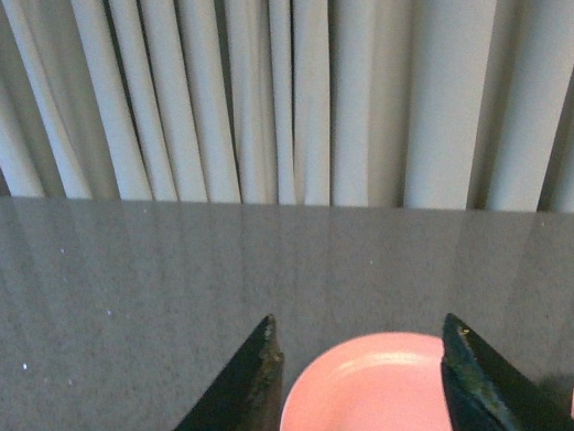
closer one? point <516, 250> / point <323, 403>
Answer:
Point <323, 403> is nearer.
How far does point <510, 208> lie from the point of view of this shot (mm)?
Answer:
Approximately 659 mm.
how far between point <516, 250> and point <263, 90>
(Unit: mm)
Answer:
Approximately 397 mm.
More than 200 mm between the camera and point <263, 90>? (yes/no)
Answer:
yes
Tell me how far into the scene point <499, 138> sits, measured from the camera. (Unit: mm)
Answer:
Looks like 619 mm.
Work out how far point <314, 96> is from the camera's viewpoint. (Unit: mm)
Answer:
Roughly 589 mm.
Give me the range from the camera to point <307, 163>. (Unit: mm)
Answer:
645 mm, roughly.
